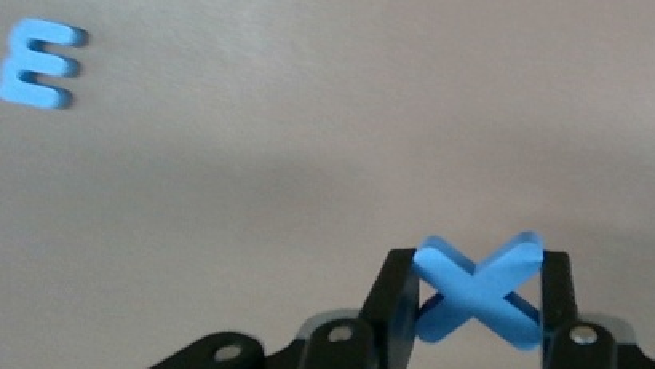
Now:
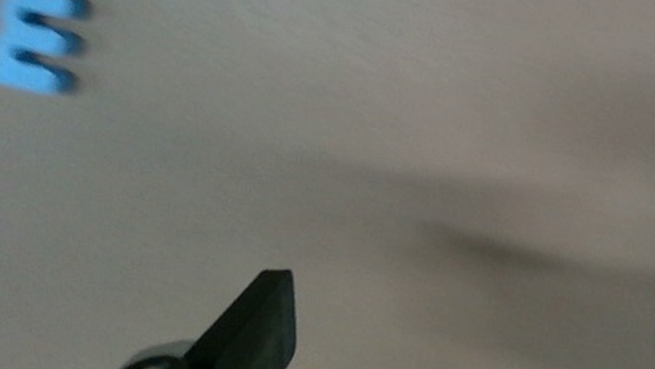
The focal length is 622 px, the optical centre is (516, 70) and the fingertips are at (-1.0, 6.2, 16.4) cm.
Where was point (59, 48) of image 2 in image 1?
[60, 71]
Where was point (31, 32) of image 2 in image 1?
[35, 57]
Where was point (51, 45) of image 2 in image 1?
[53, 68]
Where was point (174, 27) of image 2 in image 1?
[164, 54]
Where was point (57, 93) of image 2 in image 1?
[56, 108]
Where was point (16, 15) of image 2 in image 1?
[24, 42]
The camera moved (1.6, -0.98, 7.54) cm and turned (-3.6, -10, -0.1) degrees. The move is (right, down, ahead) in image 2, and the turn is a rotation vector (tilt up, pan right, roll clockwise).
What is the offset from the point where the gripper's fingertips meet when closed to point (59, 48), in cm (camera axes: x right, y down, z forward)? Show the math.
Match in image 1: (60, 71)
Lens distortion: small
Corrected for the turn = (60, 71) rotated by (3.6, 10, 0.1) degrees = (209, 33)
Parallax in x = 209 - 59 = 150 px
Pixels from centre = 209 - 516 = -307 px
Depth = (focal length · move right - pixels from centre · move ahead) / parallax = (622 · 1.6 - (-307) · 7.54) / 150 = (995.2 - (-2314.78)) / 150 = 3309.98 / 150 = 22.1 cm
Right of the camera ≈ -16.5 cm
Down from the camera ≈ -0.8 cm
Offset = (right, down, depth) - fingertips = (-16.5, -0.8, 22.1) - (-1.0, 6.2, 16.4) = (-15.5, -7.0, 5.7) cm
Is that point where the fingertips would close? no
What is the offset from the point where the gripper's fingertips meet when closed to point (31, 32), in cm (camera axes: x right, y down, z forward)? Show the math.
Match in image 1: (35, 57)
Lens distortion: small
Corrected for the turn = (35, 57) rotated by (3.6, 10, 0.1) degrees = (188, 21)
Parallax in x = 188 - 31 = 157 px
Pixels from centre = 188 - 516 = -328 px
Depth = (focal length · move right - pixels from centre · move ahead) / parallax = (622 · 1.6 - (-328) · 7.54) / 157 = (995.2 - (-2473.12)) / 157 = 3468.32 / 157 = 22.1 cm
Right of the camera ≈ -17.5 cm
Down from the camera ≈ -1.4 cm
Offset = (right, down, depth) - fingertips = (-17.5, -1.4, 22.1) - (-1.0, 6.2, 16.4) = (-16.5, -7.6, 5.7) cm
Is that point where the fingertips would close? no
